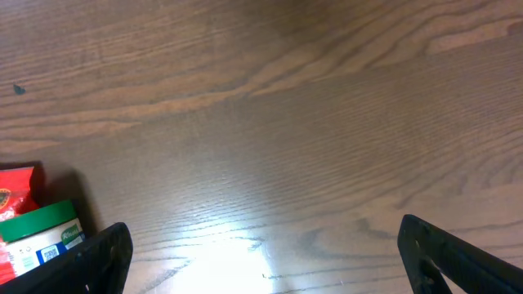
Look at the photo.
**Question:** Bucketing x into two bins where bin 0 is the left half, which does the red snack packet seen at 17,203 fall in, column 0 or column 1?
1: column 1
2: column 0
**Answer:** 2

**Question:** Which direction, right or left, do you sweep the red snack packet seen at 17,203 to get it closer to the gripper, as the camera sees it?
1: left
2: right
**Answer:** 2

